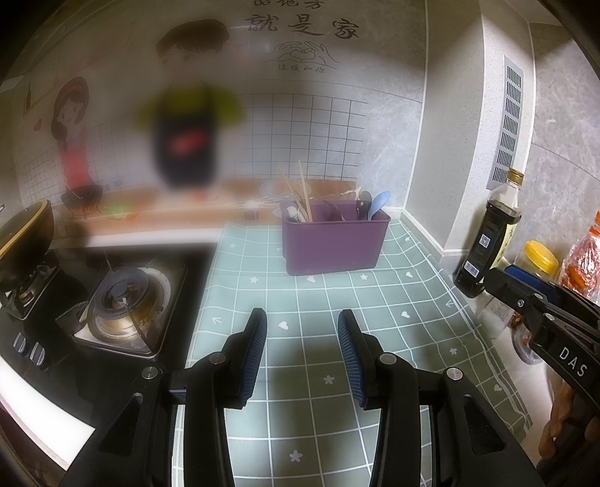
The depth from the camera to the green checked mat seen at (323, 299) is 368 mm.
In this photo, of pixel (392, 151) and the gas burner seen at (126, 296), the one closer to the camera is the gas burner seen at (126, 296).
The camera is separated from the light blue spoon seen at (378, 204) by 418 mm.
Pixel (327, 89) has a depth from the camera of 387 mm.
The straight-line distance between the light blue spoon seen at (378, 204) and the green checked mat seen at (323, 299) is 209 mm.
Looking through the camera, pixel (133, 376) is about 213 mm away.
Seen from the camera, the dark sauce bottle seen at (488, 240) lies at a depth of 315 mm.
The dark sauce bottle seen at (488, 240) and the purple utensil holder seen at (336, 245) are 287 mm apart.
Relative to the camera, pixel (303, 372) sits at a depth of 260 mm.
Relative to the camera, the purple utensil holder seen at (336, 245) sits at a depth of 386 mm.
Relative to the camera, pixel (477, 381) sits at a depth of 223 mm.
